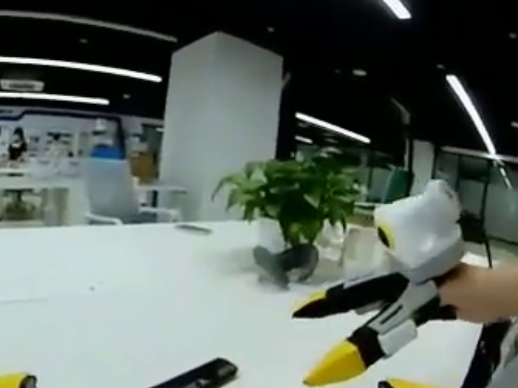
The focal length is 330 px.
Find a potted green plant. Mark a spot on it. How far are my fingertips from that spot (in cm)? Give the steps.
Where the fingertips would meet: at (205, 346), depth ≈ 12.4 cm
Potted green plant: at (296, 200), depth ≈ 78.0 cm
Ahead = object depth - fingertip depth = 78.0 - 12.4 = 65.6 cm
Right of the fingertips ≈ 20.8 cm
Down from the fingertips ≈ -9.9 cm
Total distance = √(ahead² + right² + down²) = √(65.6² + 20.8² + (-9.9)²) = 69.5 cm
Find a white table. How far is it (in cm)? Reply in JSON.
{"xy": [11, 316], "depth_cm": 44.7}
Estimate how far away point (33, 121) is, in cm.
437.2
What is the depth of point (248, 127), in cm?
320.4
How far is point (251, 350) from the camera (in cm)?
45.5
